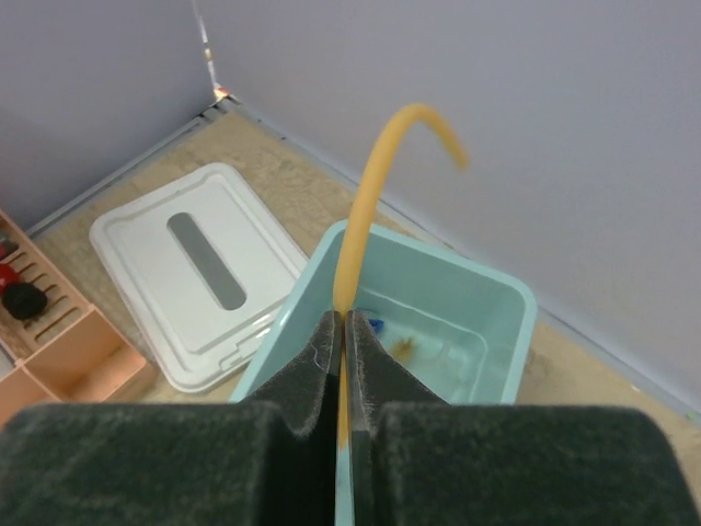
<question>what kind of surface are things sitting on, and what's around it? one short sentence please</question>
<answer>they're on a beige, mottled surface with plain grey walls or panels behind it.</answer>
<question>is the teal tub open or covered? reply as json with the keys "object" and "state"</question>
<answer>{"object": "teal tub", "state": "open"}</answer>
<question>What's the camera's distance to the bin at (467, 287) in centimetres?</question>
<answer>47.8 cm.</answer>
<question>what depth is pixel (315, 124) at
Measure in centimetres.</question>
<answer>68.8 cm.</answer>
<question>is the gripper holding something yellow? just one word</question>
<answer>yes</answer>
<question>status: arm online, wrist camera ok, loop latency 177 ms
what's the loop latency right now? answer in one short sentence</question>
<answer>the loop latency is 177 ms.</answer>
